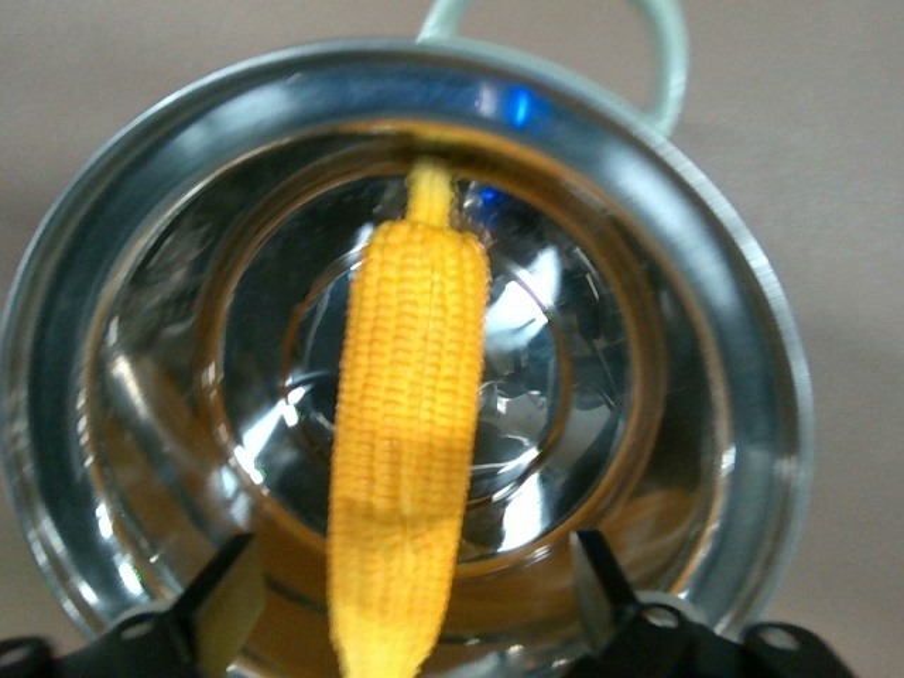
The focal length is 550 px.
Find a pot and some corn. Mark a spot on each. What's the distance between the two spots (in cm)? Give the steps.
Pot: pixel (770, 380), depth ≈ 16.7 cm
Corn: pixel (408, 438), depth ≈ 18.5 cm
Difference across the image ≈ 11.5 cm
Depth difference = 18.5 - 16.7 = 1.8 cm
Distance = √(difference across the image² + depth difference²) = √(11.5² + 1.8²) = 11.6 cm
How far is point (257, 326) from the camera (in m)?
0.25
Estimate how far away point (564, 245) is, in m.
0.23
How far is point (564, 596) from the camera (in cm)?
25.1
